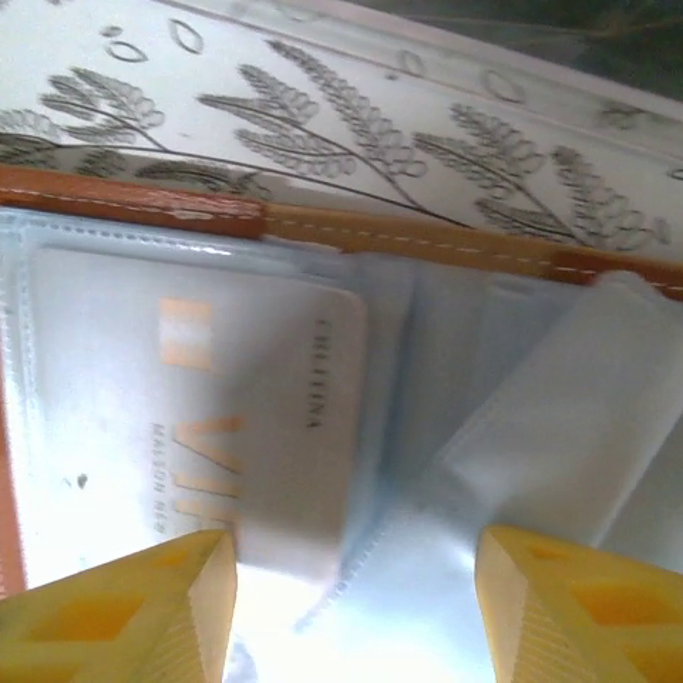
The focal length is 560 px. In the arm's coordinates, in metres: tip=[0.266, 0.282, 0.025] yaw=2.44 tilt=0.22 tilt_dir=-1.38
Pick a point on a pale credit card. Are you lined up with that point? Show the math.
Pale credit card: at (194, 392)
Going straight down, the gripper lands at: (360, 542)
Gap right in the picture ≈ -0.026 m
Gap up in the picture ≈ 0.028 m
Picture right, in the arm's axes = (cos(yaw), sin(yaw)) = (cos(2.44), sin(2.44)) = (-0.764, 0.645)
Picture up, in the arm's axes = (-sin(yaw), cos(yaw)) = (-0.645, -0.764)
Move = gap right · picture right + gap up · picture up = -0.026 · (-0.764, 0.645) + 0.028 · (-0.645, -0.764) = (0.002, -0.038) m
Target = tip + move = (0.266, 0.282) + (0.002, -0.038) = (0.268, 0.244) m
Length of the move = √(0.002² + (-0.038)²) = 0.038 m
Lined up (within 0.02 m)? 0.038 ≥ 0.02, so no
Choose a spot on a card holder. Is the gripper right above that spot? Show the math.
Card holder: at (458, 302)
Going straight down, the gripper lands at: (360, 542)
Gap right in the picture ≈ 0.016 m
Gap up in the picture ≈ 0.042 m
Picture right, in the arm's axes = (cos(yaw), sin(yaw)) = (cos(2.44), sin(2.44)) = (-0.764, 0.645)
Picture up, in the arm's axes = (-sin(yaw), cos(yaw)) = (-0.645, -0.764)
Move = gap right · picture right + gap up · picture up = 0.016 · (-0.764, 0.645) + 0.042 · (-0.645, -0.764) = (-0.039, -0.022) m
Target = tip + move = (0.266, 0.282) + (-0.039, -0.022) = (0.227, 0.260) m
Length of the move = √((-0.039)² + (-0.022)²) = 0.045 m
Lined up (within 0.02 m)? 0.045 ≥ 0.02, so no
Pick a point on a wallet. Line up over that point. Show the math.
Wallet: at (140, 330)
Going straight down, the gripper lands at: (360, 542)
Gap right in the picture ≈ -0.034 m
Gap up in the picture ≈ 0.038 m
Picture right, in the arm's axes = (cos(yaw), sin(yaw)) = (cos(2.44), sin(2.44)) = (-0.764, 0.645)
Picture up, in the arm's axes = (-sin(yaw), cos(yaw)) = (-0.645, -0.764)
Move = gap right · picture right + gap up · picture up = -0.034 · (-0.764, 0.645) + 0.038 · (-0.645, -0.764) = (0.001, -0.051) m
Target = tip + move = (0.266, 0.282) + (0.001, -0.051) = (0.267, 0.231) m
Length of the move = √(0.001² + (-0.051)²) = 0.051 m
Lined up to begin with (within 0.02 m)? 0.051 ≥ 0.02, so no
